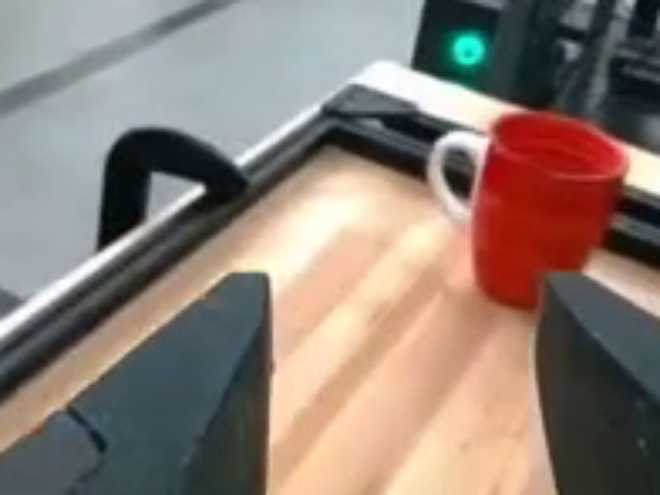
What's the camera depth reading for pixel 274,274?
Approximately 0.688 m.
Work out how far pixel 399,456 is from the camera's viewpoint.
0.570 m or so.
Give the 3D distance separating pixel 399,456 and pixel 230,31.
roughly 2.802 m
Can you tell me which is farther away, pixel 230,31 or pixel 516,489?
pixel 230,31
Which has more distance from the camera: pixel 574,186 or pixel 395,35?
Looks like pixel 395,35.
What's the camera depth reading for pixel 42,106?
Depth: 2.685 m.
Could you tell me how far apart pixel 42,106 and pixel 574,186 really are?
approx 2.239 m
